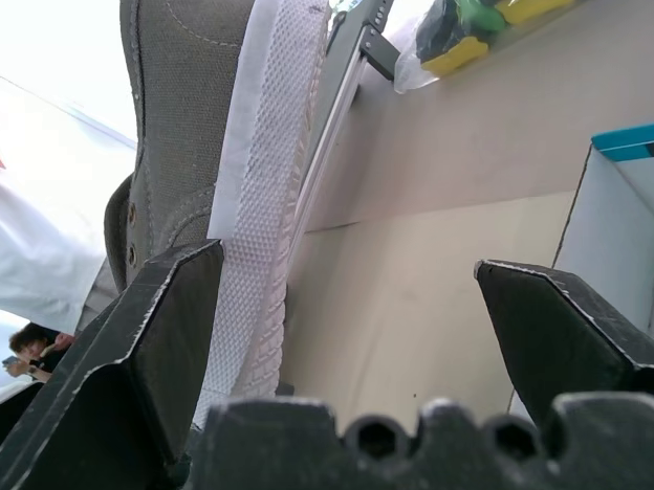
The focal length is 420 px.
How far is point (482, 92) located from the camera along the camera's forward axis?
39.3 cm

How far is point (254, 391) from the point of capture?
0.122 m

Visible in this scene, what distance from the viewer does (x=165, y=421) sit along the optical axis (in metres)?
0.063

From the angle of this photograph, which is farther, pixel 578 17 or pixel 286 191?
pixel 578 17

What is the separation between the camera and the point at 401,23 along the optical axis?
58.3 cm

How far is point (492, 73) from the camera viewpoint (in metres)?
0.394

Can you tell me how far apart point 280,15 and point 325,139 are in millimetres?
366

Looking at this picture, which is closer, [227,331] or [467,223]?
[227,331]

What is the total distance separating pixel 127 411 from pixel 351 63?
519mm

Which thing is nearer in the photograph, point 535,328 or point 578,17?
point 535,328

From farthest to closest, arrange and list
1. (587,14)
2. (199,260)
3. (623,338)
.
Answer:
(587,14), (199,260), (623,338)

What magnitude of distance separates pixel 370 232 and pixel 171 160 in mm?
317

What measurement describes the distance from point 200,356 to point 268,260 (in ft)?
0.132

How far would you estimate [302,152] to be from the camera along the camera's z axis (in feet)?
0.382

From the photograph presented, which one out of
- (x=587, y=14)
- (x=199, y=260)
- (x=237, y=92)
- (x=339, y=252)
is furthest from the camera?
(x=339, y=252)

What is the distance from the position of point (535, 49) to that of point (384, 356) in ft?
0.974

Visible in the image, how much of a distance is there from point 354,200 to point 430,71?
16.4 cm

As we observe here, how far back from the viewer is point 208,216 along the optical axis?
0.129 m

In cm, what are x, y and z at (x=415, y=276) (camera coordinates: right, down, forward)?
(7.5, 2.7, 35.2)

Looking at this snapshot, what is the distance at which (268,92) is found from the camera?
0.112 m

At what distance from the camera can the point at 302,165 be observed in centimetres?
11.8

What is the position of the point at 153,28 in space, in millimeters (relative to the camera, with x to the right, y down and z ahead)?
(-53, -67, 125)

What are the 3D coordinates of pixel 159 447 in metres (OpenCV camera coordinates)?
(-0.026, 0.032, 0.064)
